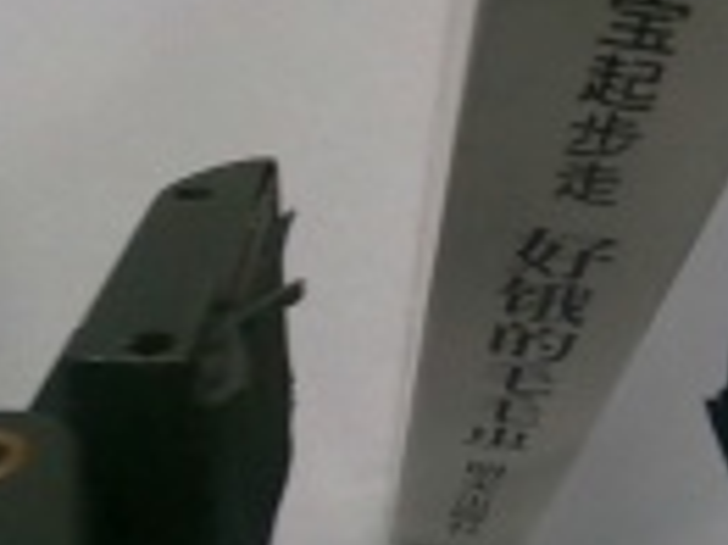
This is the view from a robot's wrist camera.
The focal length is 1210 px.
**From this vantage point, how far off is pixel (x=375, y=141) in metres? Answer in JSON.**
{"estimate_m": 0.168}

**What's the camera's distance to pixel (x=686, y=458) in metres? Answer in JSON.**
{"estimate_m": 0.145}

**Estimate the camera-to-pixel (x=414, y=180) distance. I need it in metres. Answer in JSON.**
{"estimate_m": 0.165}

